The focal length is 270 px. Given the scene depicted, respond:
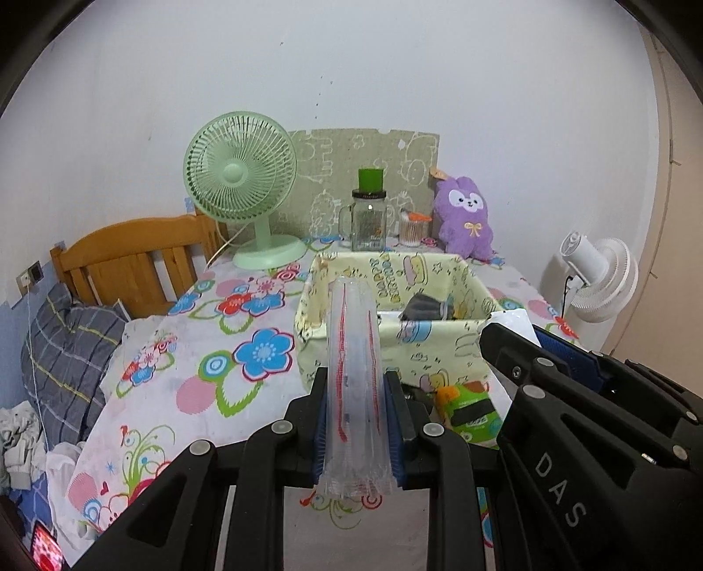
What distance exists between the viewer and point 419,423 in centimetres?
8.1

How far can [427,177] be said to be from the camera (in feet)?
2.000

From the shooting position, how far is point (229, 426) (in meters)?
0.238

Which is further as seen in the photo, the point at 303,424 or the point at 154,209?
the point at 154,209

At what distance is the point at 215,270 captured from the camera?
0.541 metres

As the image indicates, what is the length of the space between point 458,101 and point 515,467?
2.424 feet

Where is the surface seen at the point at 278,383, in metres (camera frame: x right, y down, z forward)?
(-0.086, 0.086, 0.290)

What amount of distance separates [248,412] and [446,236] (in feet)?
1.727

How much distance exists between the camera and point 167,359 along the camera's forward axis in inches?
12.22

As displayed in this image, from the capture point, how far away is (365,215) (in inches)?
20.68

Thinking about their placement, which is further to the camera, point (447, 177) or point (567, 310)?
point (567, 310)

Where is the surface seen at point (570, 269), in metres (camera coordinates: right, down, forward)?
(0.646, -0.113, 0.612)

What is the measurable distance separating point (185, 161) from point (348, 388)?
499mm

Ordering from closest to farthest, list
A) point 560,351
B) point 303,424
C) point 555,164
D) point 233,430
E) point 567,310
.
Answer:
point 303,424
point 560,351
point 233,430
point 555,164
point 567,310

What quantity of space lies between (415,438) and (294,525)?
0.174 m

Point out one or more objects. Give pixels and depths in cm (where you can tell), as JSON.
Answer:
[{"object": "yellow fabric basket", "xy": [395, 346], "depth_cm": 22.7}, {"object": "clear plastic sleeve", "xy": [355, 374]}, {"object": "green table fan", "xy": [241, 185], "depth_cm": 39.9}, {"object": "grey plaid pillow", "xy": [66, 351]}, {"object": "glass jar", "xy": [369, 219]}, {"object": "bed", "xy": [197, 374], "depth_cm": 29.4}]

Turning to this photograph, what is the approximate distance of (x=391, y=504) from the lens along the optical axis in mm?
177

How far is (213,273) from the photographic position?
0.528 metres
